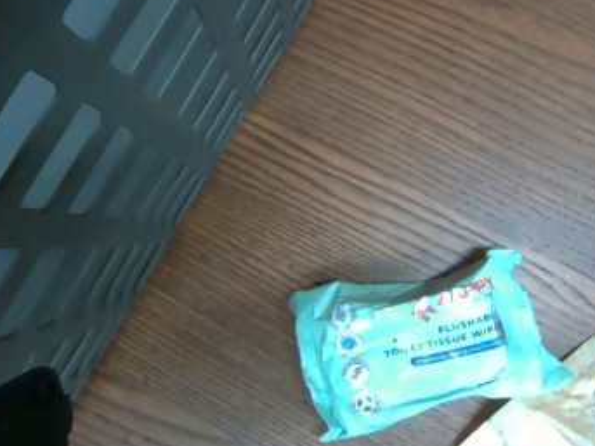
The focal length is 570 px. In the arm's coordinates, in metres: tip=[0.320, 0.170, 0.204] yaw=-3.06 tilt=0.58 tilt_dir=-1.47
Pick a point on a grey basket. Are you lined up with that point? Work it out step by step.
Grey basket: pixel (47, 96)
Spot straight below the gripper: (343, 319)
Error right in the picture ≈ -0.067 m
Error up in the picture ≈ 0.061 m
Picture right, in the arm's axes = (cos(yaw), sin(yaw)) = (cos(-3.06), sin(-3.06)) = (-0.997, -0.082)
Picture up, in the arm's axes = (-sin(yaw), cos(yaw)) = (0.082, -0.997)
Move = error right × picture right + error up × picture up = -0.067 × (-0.997, -0.082) + 0.061 × (0.082, -0.997) = (0.072, -0.055) m
Goal = tip + move = (0.320, 0.170) + (0.072, -0.055) = (0.392, 0.115) m
Length of the move = √(0.072² + (-0.055)²) = 0.091 m
Lined up (within 0.02 m)? 0.091 ≥ 0.02, so no
